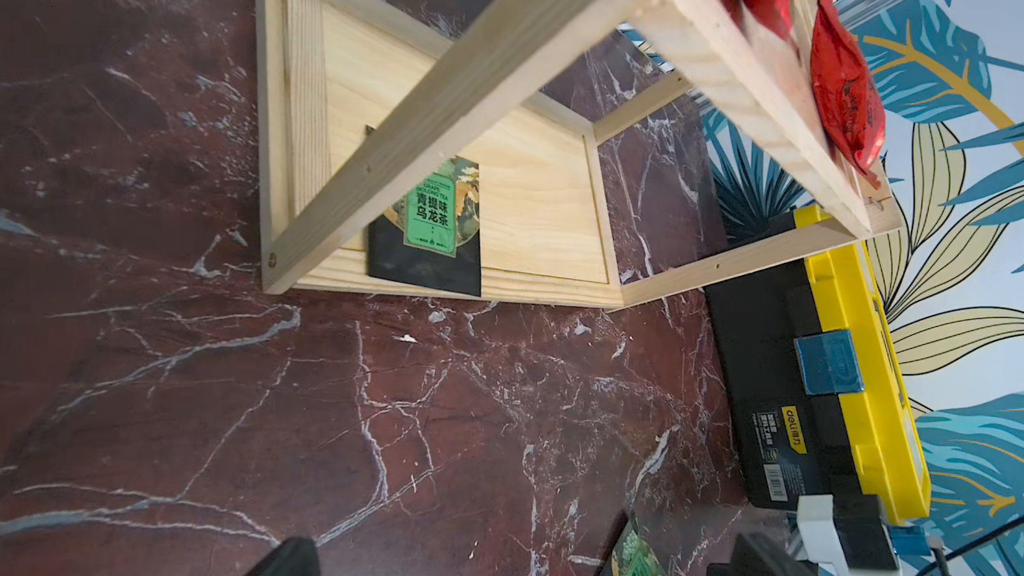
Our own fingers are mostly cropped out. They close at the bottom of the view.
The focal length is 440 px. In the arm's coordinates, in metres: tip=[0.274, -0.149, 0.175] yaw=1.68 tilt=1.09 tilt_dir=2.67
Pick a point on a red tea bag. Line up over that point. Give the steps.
Red tea bag: at (847, 98)
Going straight down, the gripper lands at: (268, 518)
Gap right in the image ≈ 0.178 m
Gap up in the image ≈ 0.197 m
Image right, in the arm's axes = (cos(yaw), sin(yaw)) = (cos(1.68), sin(1.68)) = (-0.109, 0.994)
Image up, in the arm's axes = (-sin(yaw), cos(yaw)) = (-0.994, -0.109)
Move = gap right * image right + gap up * image up = 0.178 * (-0.109, 0.994) + 0.197 * (-0.994, -0.109) = (-0.215, 0.155) m
Target = tip + move = (0.274, -0.149) + (-0.215, 0.155) = (0.059, 0.006) m
Length of the move = sqrt((-0.215)^2 + 0.155^2) = 0.265 m
Lined up to begin with (within 0.02 m)? 0.265 >= 0.02, so no
